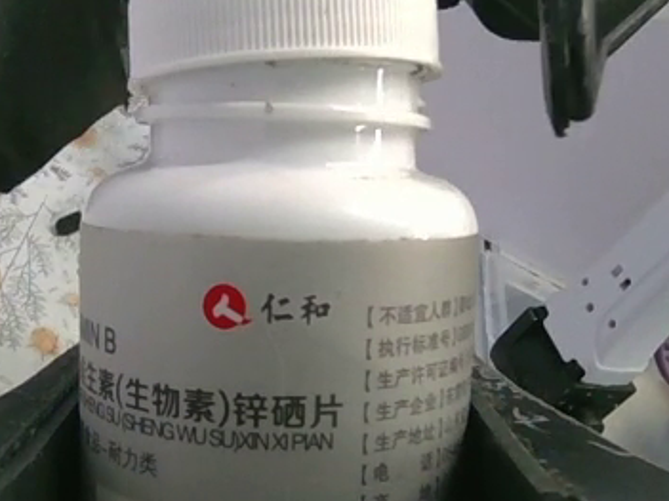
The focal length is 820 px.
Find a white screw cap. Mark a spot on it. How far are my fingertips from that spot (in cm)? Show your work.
Where the fingertips would meet: pixel (271, 344), depth: about 14.9 cm
White screw cap: pixel (294, 2), depth: about 8.6 cm
Forward = object depth - fingertip depth = 8.6 - 14.9 = -6.3 cm
Right of the fingertips: about 0.3 cm
Down from the fingertips: about -4.4 cm
Distance = sqrt(forward^2 + right^2 + down^2) = sqrt((-6.3)^2 + 0.3^2 + (-4.4)^2) = 7.7 cm
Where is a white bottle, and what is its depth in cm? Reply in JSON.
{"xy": [277, 265], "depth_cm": 8.3}
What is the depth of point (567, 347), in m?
0.536
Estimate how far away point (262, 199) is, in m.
0.084
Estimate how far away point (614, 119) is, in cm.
80.5
